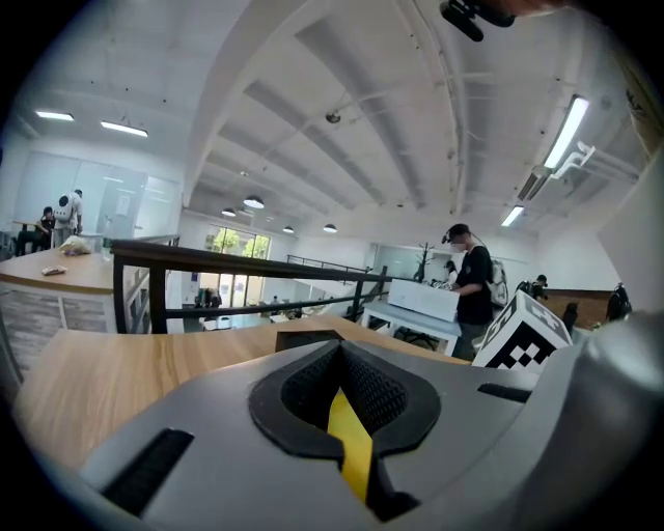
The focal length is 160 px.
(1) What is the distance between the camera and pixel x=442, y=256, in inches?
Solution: That's 191.3 in.
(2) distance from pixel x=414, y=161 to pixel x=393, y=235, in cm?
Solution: I'd say 268.0 cm.
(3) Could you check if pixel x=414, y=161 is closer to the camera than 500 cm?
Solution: yes
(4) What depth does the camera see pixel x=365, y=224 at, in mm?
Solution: The camera is 5756 mm from pixel x=365, y=224.
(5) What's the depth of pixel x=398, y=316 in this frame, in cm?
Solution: 113.9 cm or so.
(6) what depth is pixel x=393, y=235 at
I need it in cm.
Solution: Depth: 521.0 cm.
